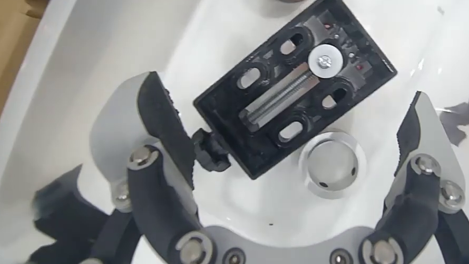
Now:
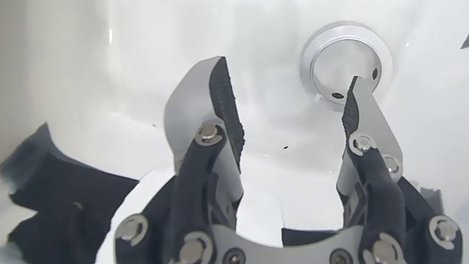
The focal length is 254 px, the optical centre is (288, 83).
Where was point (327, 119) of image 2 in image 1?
[313, 204]
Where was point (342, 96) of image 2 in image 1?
[327, 185]
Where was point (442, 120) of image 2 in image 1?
hidden
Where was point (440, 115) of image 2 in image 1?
hidden
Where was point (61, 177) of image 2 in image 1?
[78, 214]
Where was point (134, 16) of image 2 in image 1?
[179, 93]
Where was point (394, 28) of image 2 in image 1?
[370, 139]
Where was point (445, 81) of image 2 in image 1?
hidden
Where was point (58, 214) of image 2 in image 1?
[74, 247]
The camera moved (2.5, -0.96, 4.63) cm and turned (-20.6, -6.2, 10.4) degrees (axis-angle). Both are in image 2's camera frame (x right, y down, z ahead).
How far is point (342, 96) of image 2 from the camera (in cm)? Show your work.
Same point in image 1: (327, 185)
Lens distortion: small
Corrected for the turn = (327, 185) rotated by (20.6, 6.2, -10.4) degrees = (361, 80)
Disparity in x = 361 - 342 = 19 px
Pixels from centre = 361 - 288 = 73 px
Depth = (focal length × move right - pixels from centre × move ahead) / disparity = (254 × 2.5 - 73 × 4.63) / 19 = (635 - 337.99) / 19 = 297.01 / 19 = 15.6 cm
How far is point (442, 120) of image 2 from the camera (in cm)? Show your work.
Same point in image 1: hidden, so can't triangulate
Depth ≈ 16.1 cm
